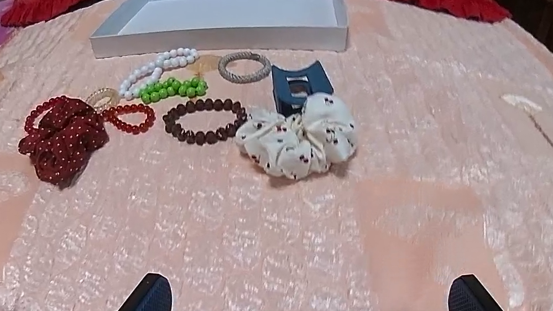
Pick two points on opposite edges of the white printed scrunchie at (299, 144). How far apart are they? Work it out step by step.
Real span: about 8.8 cm
Opposite edges: (241, 153), (354, 124)
Span in pixels = sqrt((354 - 241)^2 + (153 - 124)^2) = 117 px
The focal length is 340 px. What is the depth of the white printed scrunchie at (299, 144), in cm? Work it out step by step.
Depth = focal length * real span / span in pixels = 340 * 8.8 / 117 = 25.6 cm
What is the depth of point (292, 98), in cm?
28.3
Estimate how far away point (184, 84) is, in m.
0.329
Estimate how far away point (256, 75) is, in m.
0.340
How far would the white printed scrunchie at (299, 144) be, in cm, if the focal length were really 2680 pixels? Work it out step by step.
Depth = focal length * real span / span in pixels = 2680 * 8.8 / 117 = 201.6 cm
